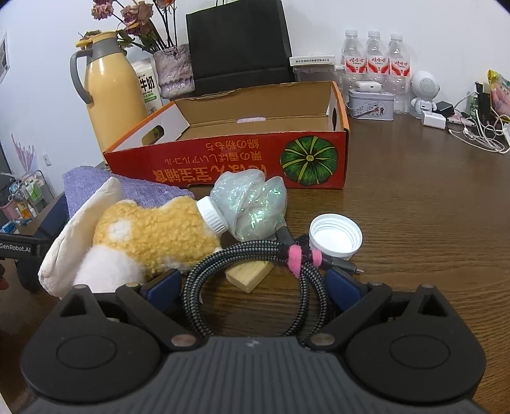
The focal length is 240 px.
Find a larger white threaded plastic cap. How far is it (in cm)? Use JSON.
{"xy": [213, 217], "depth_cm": 15.9}
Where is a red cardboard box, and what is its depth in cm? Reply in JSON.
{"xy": [303, 119], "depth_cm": 40.7}
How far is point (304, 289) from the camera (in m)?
0.143
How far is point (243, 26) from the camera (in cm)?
43.3
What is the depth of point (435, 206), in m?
0.199
